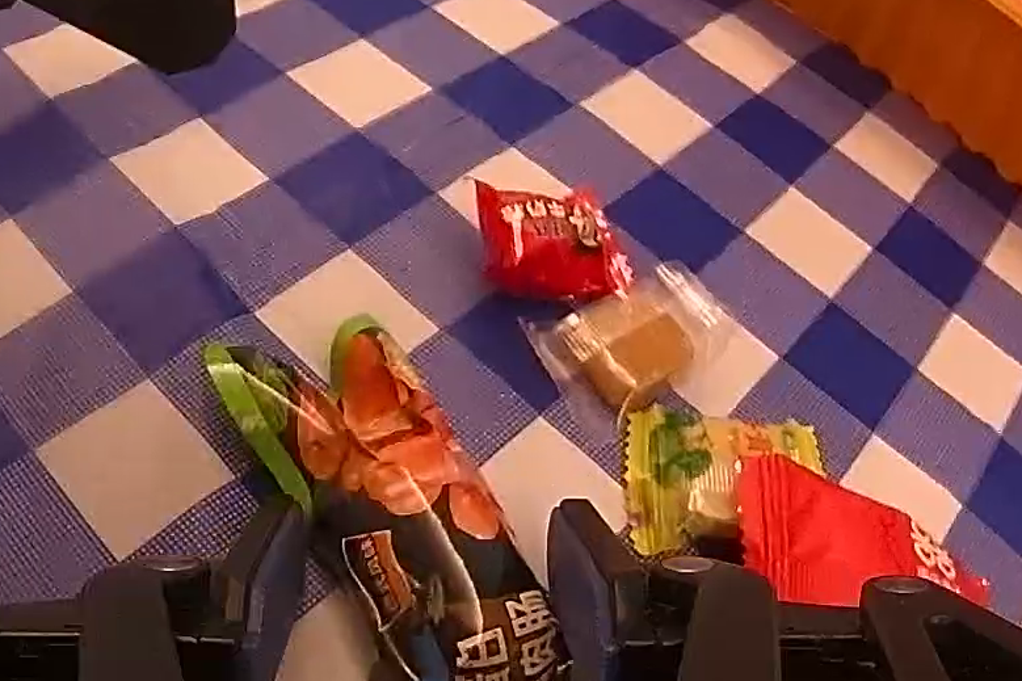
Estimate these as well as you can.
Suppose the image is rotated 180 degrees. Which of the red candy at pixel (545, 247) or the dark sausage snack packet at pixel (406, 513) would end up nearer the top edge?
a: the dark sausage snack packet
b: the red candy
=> a: the dark sausage snack packet
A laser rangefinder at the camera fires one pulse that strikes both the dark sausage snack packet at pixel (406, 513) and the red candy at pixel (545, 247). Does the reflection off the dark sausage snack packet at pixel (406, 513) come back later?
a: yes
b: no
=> b: no
